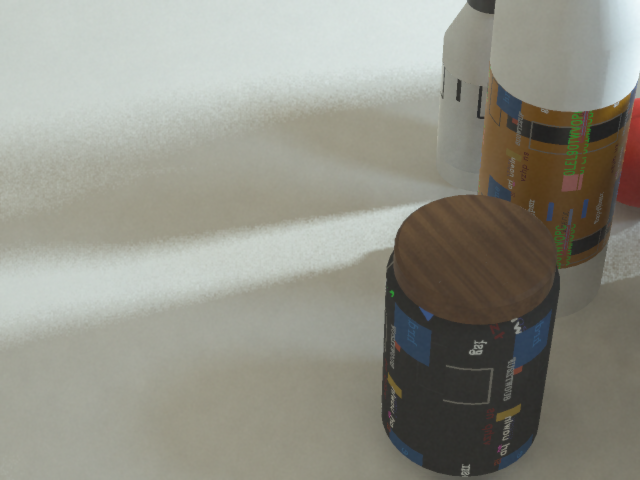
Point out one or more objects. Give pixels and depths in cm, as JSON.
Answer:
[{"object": "jar", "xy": [468, 333], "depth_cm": 65.8}]

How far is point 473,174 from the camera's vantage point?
2.904ft

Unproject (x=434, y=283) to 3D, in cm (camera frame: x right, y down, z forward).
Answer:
(5.2, 2.0, 65.7)

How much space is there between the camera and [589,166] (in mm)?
739

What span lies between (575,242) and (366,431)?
152mm

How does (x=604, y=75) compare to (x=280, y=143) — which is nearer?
(x=604, y=75)

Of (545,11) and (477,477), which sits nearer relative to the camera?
(545,11)

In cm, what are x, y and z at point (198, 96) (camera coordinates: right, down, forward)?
(-8.2, -9.6, 96.6)

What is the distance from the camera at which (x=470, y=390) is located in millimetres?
683

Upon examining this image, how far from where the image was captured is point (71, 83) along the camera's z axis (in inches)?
38.47

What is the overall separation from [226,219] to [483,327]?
0.857 ft

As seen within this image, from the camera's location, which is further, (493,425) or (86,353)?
(86,353)

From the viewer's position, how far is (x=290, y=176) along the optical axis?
906 millimetres

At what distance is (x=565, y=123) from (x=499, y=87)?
0.039 m

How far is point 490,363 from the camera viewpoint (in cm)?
67.0

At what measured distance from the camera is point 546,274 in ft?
2.167

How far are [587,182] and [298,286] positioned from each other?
18.5 cm

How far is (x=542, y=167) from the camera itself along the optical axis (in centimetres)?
73.9
